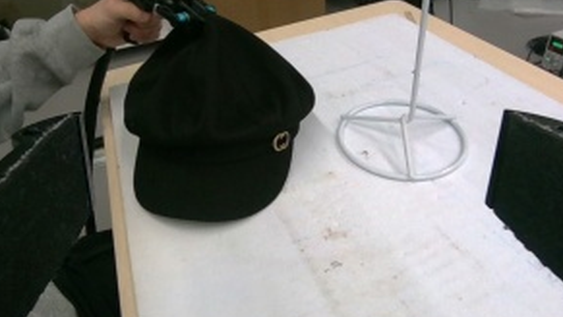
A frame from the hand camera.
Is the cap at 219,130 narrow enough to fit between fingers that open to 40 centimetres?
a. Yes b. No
a
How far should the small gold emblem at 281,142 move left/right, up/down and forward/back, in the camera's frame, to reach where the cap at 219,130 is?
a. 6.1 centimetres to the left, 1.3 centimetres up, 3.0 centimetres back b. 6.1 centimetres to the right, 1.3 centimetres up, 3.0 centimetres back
a
